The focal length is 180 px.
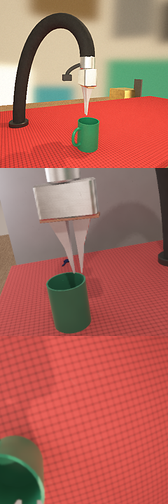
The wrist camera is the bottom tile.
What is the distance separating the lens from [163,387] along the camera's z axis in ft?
0.900

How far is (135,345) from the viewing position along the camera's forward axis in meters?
0.257

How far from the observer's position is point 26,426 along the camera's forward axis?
0.741 ft

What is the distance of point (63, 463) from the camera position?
0.794 feet

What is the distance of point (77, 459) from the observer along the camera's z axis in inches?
9.70

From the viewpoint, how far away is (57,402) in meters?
0.234

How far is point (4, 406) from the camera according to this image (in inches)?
8.52

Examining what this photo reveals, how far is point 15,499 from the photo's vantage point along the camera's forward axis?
0.190 m
